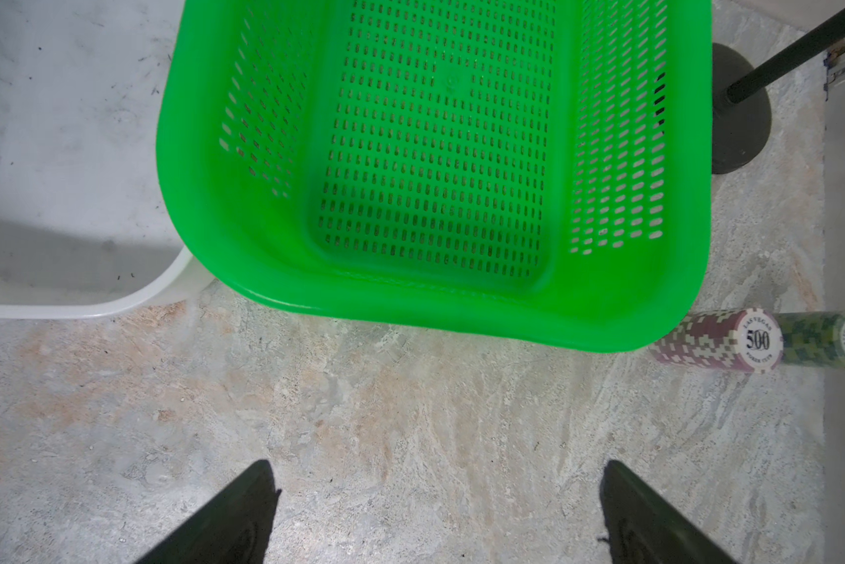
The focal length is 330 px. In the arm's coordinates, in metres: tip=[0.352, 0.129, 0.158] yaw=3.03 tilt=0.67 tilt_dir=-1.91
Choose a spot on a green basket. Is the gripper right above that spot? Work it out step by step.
Green basket: pixel (485, 310)
Where the gripper would land: (397, 402)
Gap right in the image ≈ 0.033 m
Gap up in the image ≈ 0.050 m
Image right, in the arm's axes = (cos(yaw), sin(yaw)) = (cos(3.03), sin(3.03)) = (-0.994, 0.111)
Image up, in the arm's axes = (-sin(yaw), cos(yaw)) = (-0.111, -0.994)
Move = gap right × image right + gap up × image up = 0.033 × (-0.994, 0.111) + 0.050 × (-0.111, -0.994) = (-0.038, -0.046) m
New position = tip + move = (0.352, 0.129) + (-0.038, -0.046) = (0.314, 0.083) m
Distance to move = √((-0.038)² + (-0.046)²) = 0.060 m
Lined up (within 0.02 m)? 0.060 ≥ 0.02, so no
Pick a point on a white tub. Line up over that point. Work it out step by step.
White tub: pixel (51, 125)
Where the gripper would land: (397, 402)
Gap right in the image ≈ -0.225 m
Gap up in the image ≈ 0.162 m
Image right, in the arm's axes = (cos(yaw), sin(yaw)) = (cos(3.03), sin(3.03)) = (-0.994, 0.111)
Image up, in the arm's axes = (-sin(yaw), cos(yaw)) = (-0.111, -0.994)
Move = gap right × image right + gap up × image up = -0.225 × (-0.994, 0.111) + 0.162 × (-0.111, -0.994) = (0.206, -0.186) m
New position = tip + move = (0.352, 0.129) + (0.206, -0.186) = (0.558, -0.057) m
Distance to move = √(0.206² + (-0.186)²) = 0.278 m
Lined up already (within 0.02 m)? 0.278 ≥ 0.02, so no
